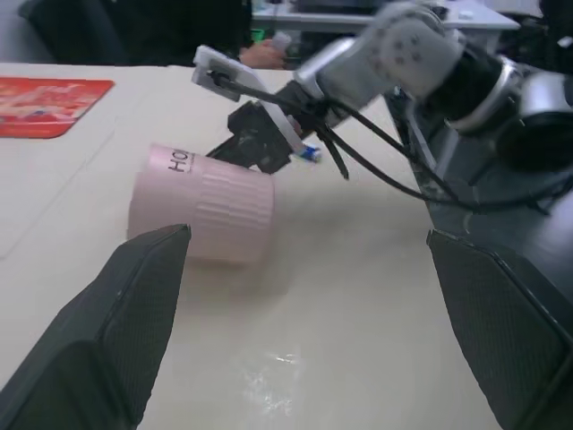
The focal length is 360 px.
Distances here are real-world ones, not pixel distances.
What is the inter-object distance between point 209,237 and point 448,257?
20.2 cm

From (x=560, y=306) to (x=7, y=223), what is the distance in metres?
0.448

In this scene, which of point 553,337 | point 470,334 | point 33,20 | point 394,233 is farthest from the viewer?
point 33,20

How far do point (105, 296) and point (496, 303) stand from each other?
7.7 centimetres

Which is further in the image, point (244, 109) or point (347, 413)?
point (244, 109)

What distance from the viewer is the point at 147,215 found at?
0.252m

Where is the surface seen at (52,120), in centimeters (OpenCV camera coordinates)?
(-35.6, -14.6, 53.1)

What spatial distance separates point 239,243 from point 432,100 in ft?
0.660

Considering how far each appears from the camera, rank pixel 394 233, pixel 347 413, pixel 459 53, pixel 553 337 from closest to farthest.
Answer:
pixel 553 337 → pixel 347 413 → pixel 459 53 → pixel 394 233

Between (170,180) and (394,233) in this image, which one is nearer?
(170,180)

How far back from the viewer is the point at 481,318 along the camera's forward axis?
77mm

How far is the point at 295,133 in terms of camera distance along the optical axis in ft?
0.994

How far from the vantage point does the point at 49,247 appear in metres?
0.331

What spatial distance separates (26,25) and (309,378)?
3.505 feet

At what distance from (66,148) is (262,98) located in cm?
33.0

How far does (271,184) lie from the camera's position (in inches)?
11.26

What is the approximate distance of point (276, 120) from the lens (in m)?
0.297

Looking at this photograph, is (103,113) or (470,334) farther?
(103,113)

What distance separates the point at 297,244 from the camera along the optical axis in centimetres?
32.8

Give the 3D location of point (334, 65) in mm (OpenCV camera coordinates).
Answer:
(39, -124, 289)

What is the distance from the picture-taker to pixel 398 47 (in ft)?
0.887

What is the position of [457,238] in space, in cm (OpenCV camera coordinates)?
(4.3, 0.6, 8.8)

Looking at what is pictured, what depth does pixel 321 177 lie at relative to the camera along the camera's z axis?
1.338 ft
